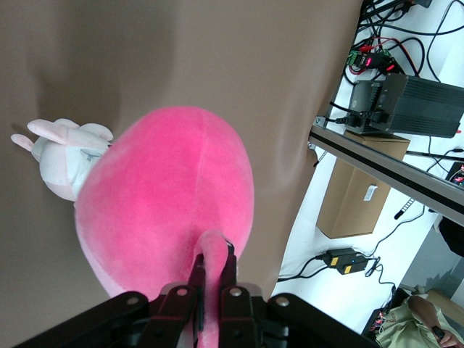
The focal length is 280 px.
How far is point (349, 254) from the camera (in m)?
0.957
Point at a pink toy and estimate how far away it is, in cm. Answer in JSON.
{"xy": [168, 192], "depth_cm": 18.2}
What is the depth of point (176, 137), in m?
0.203
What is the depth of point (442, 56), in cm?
75.6
